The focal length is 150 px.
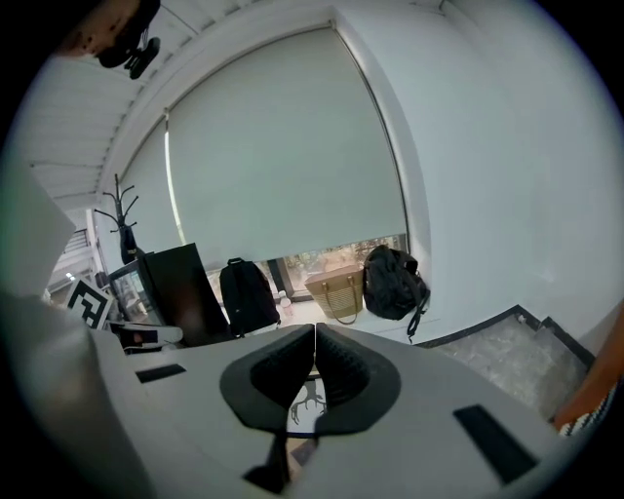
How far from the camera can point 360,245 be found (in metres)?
1.186

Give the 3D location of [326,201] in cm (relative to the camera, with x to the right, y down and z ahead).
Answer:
(6.3, -29.2, 84.9)

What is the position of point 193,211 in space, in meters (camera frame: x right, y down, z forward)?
(-1.037, -0.335, 1.024)

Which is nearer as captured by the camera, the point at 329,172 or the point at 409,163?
the point at 409,163

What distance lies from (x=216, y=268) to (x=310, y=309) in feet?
2.792

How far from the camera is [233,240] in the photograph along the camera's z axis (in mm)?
1019

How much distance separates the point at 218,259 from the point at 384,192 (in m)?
1.303

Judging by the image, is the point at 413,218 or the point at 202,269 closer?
the point at 413,218

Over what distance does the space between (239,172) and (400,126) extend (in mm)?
1015

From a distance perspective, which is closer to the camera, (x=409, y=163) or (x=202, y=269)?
(x=409, y=163)

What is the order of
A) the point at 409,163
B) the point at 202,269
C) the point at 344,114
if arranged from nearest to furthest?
1. the point at 409,163
2. the point at 344,114
3. the point at 202,269

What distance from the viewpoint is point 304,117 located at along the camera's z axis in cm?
73.4

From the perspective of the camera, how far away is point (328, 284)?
2.665 ft

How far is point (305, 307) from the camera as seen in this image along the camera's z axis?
1.057 metres

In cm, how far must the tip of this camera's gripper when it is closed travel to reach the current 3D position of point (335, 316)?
81.6

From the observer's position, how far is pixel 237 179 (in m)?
0.900

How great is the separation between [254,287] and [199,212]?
2.589 ft

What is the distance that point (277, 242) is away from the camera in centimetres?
96.3

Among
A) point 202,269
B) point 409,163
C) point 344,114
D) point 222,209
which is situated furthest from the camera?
point 222,209

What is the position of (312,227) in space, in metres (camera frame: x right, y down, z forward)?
(-0.019, -0.141, 0.901)

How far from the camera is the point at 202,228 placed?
104.8cm

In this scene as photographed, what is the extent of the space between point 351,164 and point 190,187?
1.284 m

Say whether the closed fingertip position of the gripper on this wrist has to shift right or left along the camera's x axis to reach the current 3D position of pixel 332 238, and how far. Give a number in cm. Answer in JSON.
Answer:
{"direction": "right", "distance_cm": 11.4}

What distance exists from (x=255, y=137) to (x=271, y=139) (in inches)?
4.83

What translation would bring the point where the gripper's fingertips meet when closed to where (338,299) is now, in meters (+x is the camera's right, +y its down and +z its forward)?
(0.140, 0.229, 0.708)

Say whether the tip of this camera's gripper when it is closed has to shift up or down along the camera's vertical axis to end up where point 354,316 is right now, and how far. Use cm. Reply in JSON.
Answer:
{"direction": "down", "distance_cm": 34.3}

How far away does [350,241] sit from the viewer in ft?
2.901
